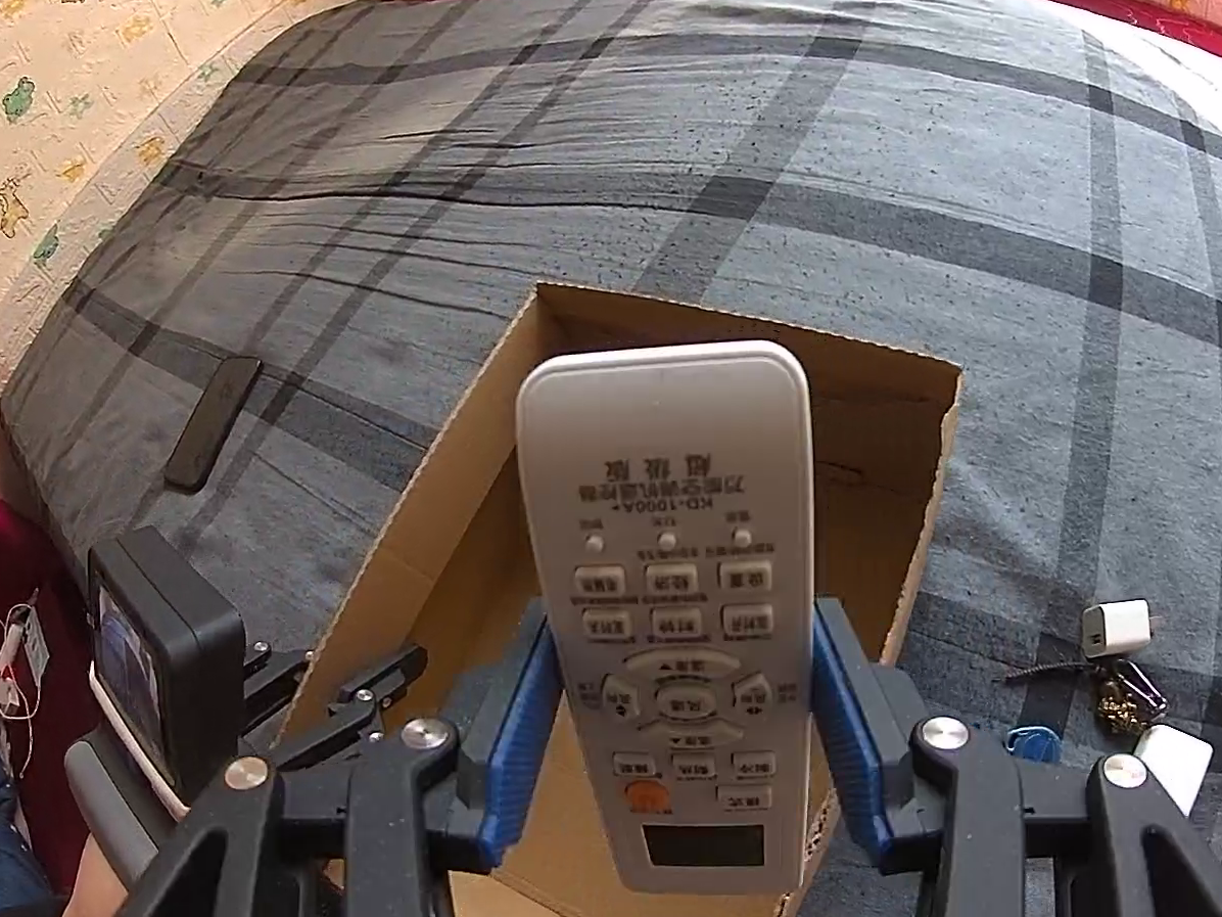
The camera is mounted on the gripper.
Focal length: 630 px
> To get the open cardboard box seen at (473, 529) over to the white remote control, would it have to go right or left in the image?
right
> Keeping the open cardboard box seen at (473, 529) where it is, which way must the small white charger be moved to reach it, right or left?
left
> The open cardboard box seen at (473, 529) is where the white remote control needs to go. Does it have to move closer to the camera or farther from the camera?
farther
